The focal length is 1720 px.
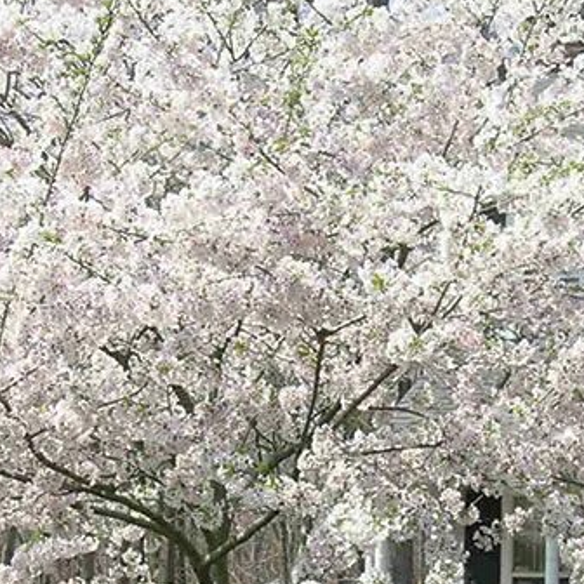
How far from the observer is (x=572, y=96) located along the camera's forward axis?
6671 millimetres

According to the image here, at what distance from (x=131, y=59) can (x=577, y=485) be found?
7.84ft

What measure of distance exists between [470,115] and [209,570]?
6.55 ft

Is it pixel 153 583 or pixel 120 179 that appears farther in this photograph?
pixel 153 583

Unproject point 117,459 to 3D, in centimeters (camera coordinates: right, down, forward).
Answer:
(-62, 59, 605)

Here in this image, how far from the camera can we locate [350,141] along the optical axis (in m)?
6.17

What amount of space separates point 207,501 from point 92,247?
99 cm

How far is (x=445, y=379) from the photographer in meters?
6.29

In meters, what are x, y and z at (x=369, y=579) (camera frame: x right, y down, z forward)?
(0.25, 0.92, 5.48)

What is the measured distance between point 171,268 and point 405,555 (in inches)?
488

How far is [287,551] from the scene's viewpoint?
845 centimetres

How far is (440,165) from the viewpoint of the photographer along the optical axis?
553cm

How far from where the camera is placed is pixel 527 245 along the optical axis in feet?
18.1

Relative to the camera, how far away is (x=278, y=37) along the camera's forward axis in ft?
21.5

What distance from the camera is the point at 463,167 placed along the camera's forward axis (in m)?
5.83

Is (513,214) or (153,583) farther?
(153,583)

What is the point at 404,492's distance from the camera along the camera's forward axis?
20.2 ft

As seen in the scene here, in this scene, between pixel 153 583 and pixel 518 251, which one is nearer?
pixel 518 251

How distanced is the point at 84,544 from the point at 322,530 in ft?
6.31

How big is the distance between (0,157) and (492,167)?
5.55 feet

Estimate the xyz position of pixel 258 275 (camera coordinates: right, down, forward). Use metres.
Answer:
(-0.12, -0.06, 5.93)
